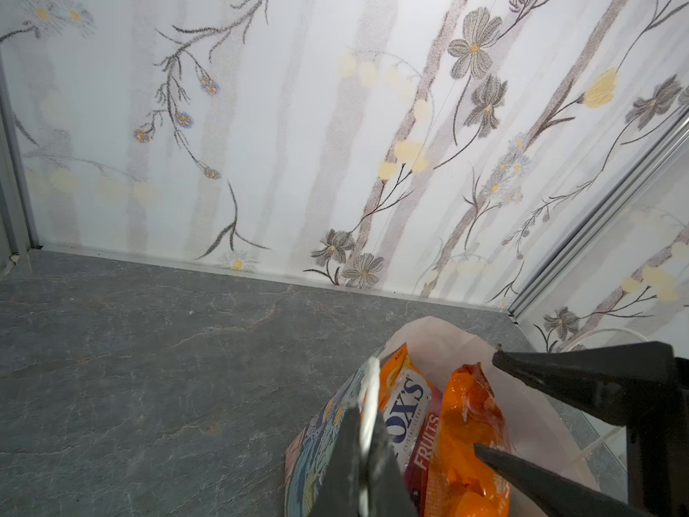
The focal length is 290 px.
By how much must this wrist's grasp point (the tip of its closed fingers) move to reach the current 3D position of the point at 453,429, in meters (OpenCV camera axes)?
(0.070, 0.061, 0.102)

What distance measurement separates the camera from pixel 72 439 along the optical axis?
0.331 m

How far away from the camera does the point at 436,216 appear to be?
66.8 cm

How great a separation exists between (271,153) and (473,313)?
26.30 inches

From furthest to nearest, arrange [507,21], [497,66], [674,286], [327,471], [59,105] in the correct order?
[674,286], [497,66], [507,21], [59,105], [327,471]

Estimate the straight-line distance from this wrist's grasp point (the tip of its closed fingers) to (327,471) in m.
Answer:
0.030

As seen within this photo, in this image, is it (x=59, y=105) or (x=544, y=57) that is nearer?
(x=59, y=105)

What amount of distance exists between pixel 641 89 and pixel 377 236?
642mm

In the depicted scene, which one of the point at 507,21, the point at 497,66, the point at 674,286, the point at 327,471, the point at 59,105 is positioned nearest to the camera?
the point at 327,471

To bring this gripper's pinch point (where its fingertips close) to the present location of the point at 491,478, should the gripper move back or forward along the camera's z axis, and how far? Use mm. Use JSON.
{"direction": "forward", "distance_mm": 80}

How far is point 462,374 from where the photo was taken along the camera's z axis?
0.685 feet

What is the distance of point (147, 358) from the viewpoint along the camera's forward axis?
1.365 feet

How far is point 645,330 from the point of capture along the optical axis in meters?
0.650

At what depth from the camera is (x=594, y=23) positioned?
1.576ft

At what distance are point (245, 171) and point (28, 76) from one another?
26.3 cm

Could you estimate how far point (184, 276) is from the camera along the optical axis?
539 mm

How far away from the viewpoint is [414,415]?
0.256 metres

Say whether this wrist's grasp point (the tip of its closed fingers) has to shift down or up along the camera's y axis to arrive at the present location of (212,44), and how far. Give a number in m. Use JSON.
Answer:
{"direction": "up", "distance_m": 0.322}

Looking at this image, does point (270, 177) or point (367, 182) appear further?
point (367, 182)

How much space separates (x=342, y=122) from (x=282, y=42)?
0.137 m

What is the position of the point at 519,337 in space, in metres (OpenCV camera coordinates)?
(0.516, 0.217, 0.817)

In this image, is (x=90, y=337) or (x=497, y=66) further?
(x=497, y=66)

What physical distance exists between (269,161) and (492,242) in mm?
601

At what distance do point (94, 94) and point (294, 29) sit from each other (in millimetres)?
281

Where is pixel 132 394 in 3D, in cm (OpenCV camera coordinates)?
(-26.1, 15.7, 38.0)

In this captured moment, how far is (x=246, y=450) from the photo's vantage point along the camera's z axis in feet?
1.235

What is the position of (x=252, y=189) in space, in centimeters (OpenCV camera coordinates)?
(-16.4, -11.7, 53.6)
